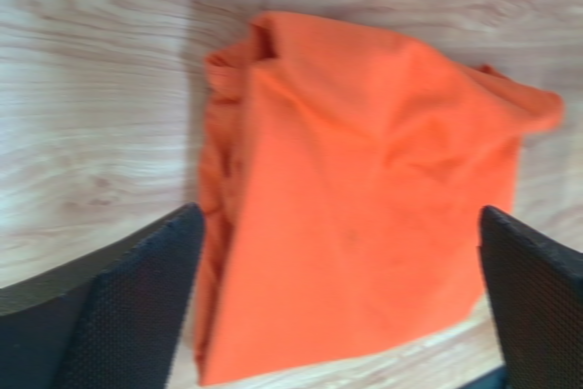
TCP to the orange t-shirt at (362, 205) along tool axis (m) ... 0.09
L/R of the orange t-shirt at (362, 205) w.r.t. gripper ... right
